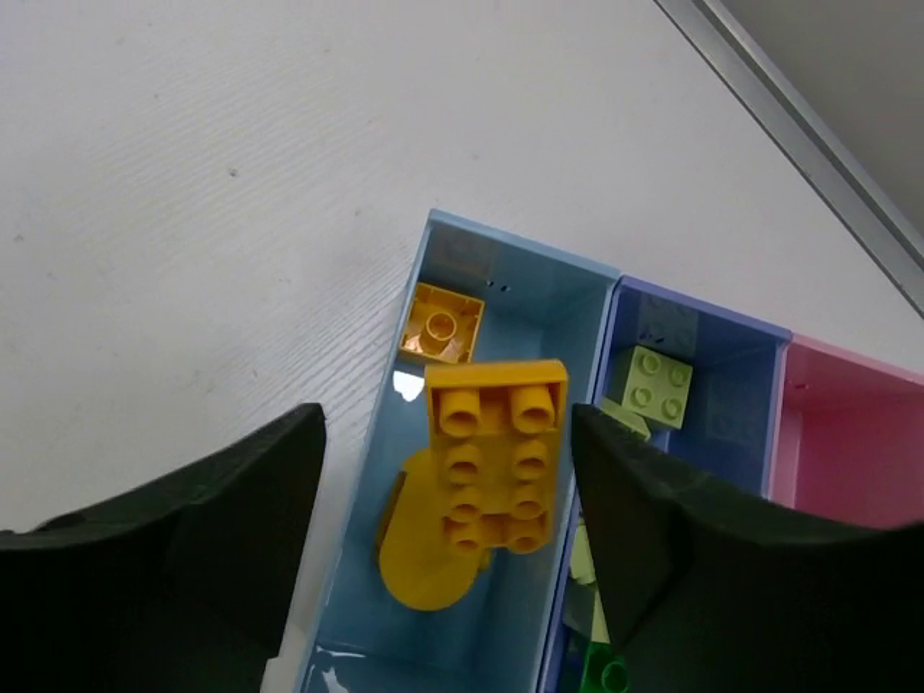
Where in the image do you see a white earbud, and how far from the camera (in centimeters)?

I can't see the white earbud here.

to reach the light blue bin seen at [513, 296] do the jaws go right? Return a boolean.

true

